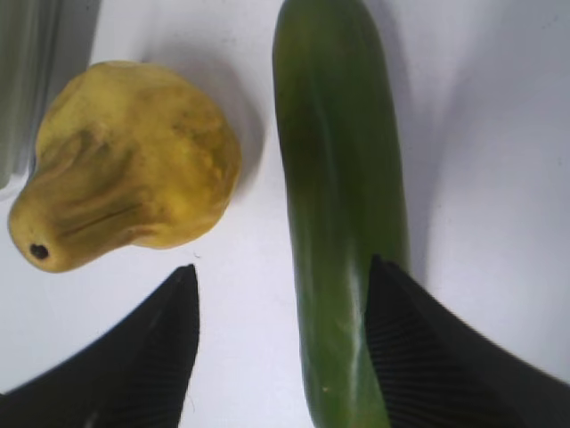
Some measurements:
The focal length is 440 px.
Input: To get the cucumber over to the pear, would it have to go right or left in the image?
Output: left
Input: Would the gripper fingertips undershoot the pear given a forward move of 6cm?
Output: no
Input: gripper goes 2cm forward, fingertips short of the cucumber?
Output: yes
